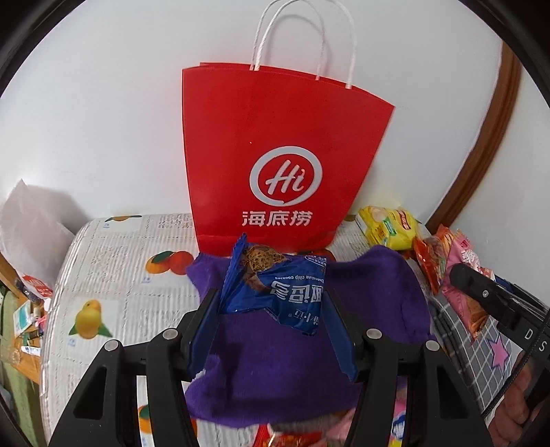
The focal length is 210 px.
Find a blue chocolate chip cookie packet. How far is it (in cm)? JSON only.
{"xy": [262, 278], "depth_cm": 11.2}
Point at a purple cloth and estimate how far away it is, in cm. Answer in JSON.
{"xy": [266, 373], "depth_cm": 21.8}
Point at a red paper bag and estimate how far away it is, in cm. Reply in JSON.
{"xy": [281, 146], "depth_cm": 20.2}
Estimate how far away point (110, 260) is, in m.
0.28
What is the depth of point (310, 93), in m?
0.16
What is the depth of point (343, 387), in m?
0.21
